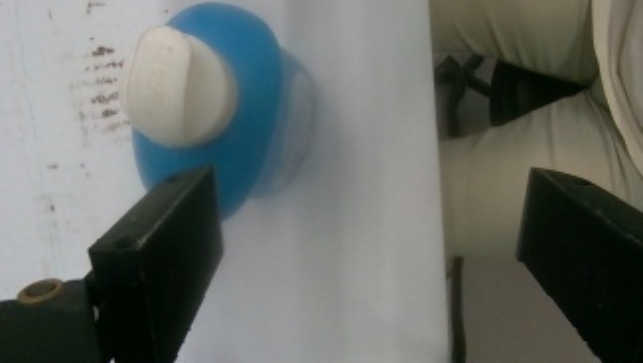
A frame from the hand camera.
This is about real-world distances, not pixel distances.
The spot at 594,328 lies at a distance from the spot at 354,206 of about 23.8 cm.
Between the spot at 144,360 and the spot at 354,206, the more distant from the lens is the spot at 354,206.
Comparing the spot at 594,328 and the spot at 312,70, the more distant object is the spot at 312,70.
